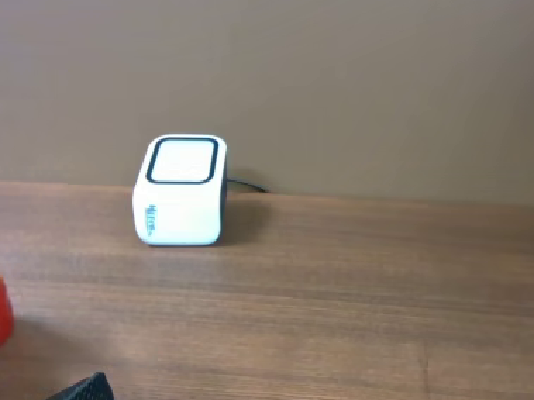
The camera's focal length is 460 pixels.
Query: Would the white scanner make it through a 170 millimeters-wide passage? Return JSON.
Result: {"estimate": true}
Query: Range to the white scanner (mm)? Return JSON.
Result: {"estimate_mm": 479}
